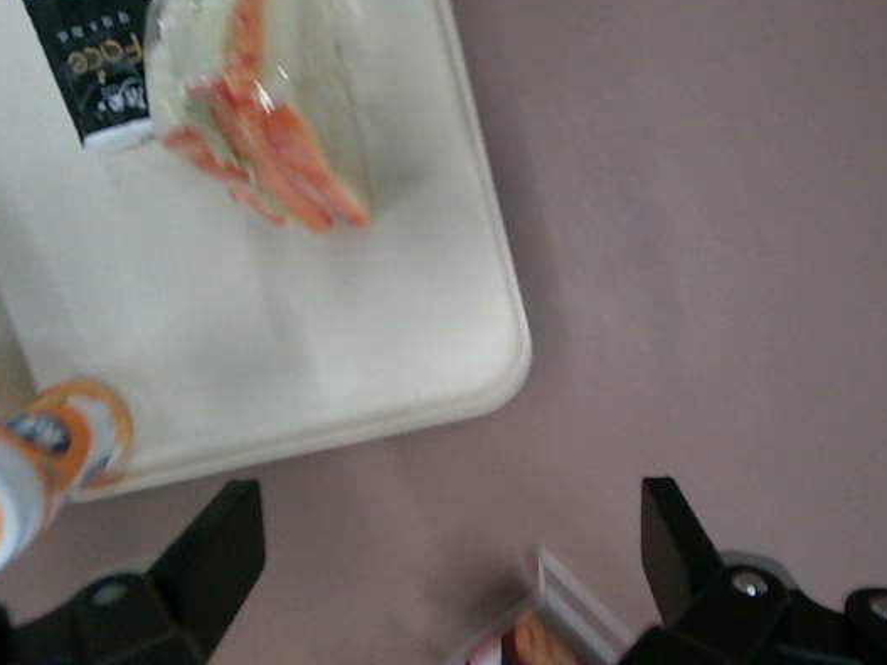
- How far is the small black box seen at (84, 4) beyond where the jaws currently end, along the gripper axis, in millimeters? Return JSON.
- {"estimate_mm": 128}
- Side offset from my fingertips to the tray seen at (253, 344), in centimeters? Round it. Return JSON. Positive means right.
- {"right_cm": -11}
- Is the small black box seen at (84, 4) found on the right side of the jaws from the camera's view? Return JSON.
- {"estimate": false}
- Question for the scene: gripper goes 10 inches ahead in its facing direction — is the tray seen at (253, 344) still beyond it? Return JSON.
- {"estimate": false}
